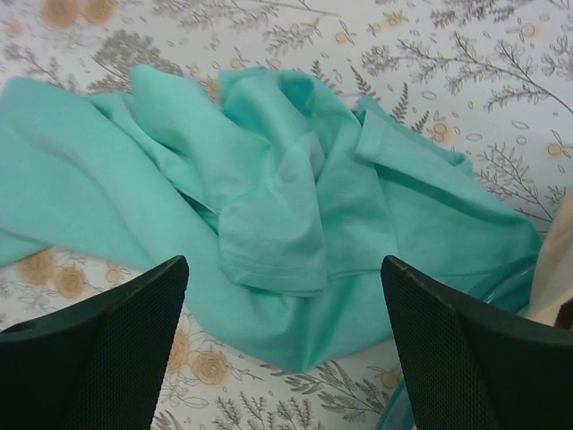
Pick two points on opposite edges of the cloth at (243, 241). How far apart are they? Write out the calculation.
Real span ≈ 18.3 cm
Edges: (210, 333), (305, 75)
Apparent span = √((305 - 210)² + (333 - 75)²) = 275 px
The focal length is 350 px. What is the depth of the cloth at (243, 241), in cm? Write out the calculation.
Depth = focal length · real span / apparent span = 350 · 18.3 / 275 = 23.3 cm
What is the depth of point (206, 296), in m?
0.230
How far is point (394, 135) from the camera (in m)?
0.221
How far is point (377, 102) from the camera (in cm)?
26.8
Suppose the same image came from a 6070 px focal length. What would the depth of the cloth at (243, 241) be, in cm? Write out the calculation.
Depth = focal length · real span / apparent span = 6070 · 18.3 / 275 = 403.9 cm
